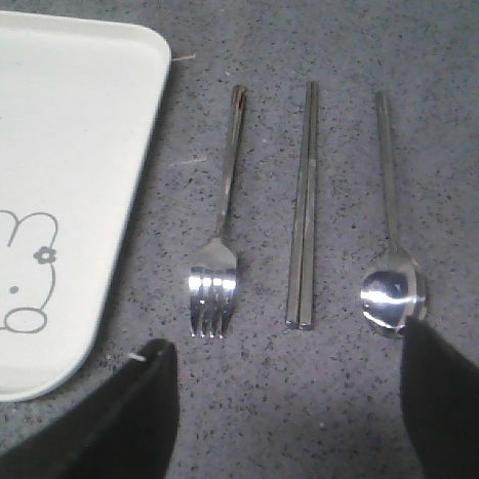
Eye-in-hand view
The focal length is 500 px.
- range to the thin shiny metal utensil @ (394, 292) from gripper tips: 6.5 inches
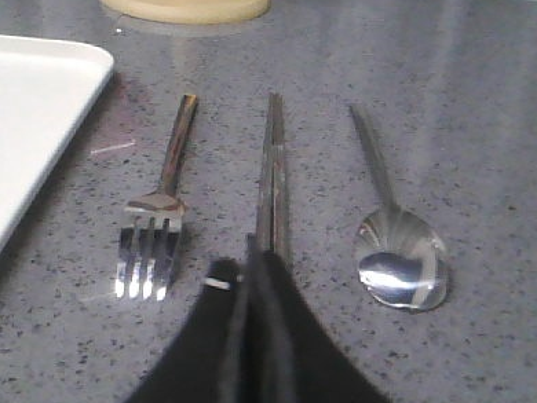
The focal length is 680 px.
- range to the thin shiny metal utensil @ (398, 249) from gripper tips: 6.5 inches
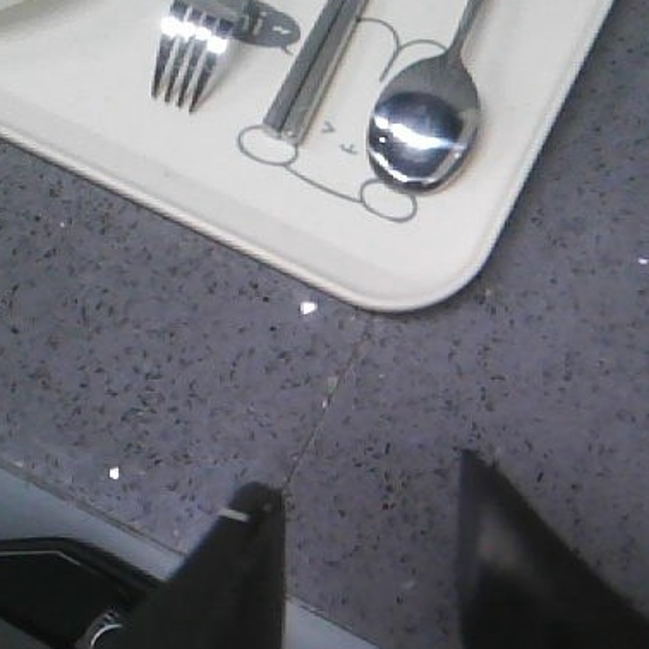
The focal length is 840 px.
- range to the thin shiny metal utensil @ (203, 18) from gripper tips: 9.1 inches
